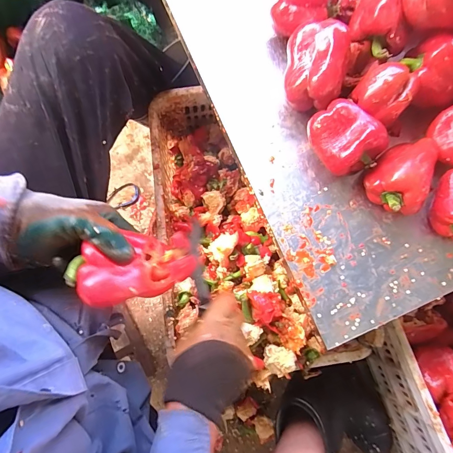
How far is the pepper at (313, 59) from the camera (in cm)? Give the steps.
Edges: (325, 19), (317, 110)
Real size: about 13.0 cm
Apparent size = sqrt((325 - 317)^2 + (110 - 19)^2) = 91 px
Focal length: about 330 px
Distance = focal length * real size / apparent size = 330 * 13.0 / 91 = 47.1 cm
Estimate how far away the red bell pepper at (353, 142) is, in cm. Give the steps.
Edges: (329, 105), (370, 165)
Real size: about 10.2 cm
Apparent size = sqrt((370 - 329)^2 + (165 - 105)^2) = 73 px
Distance = focal length * real size / apparent size = 330 * 10.2 / 73 = 46.1 cm
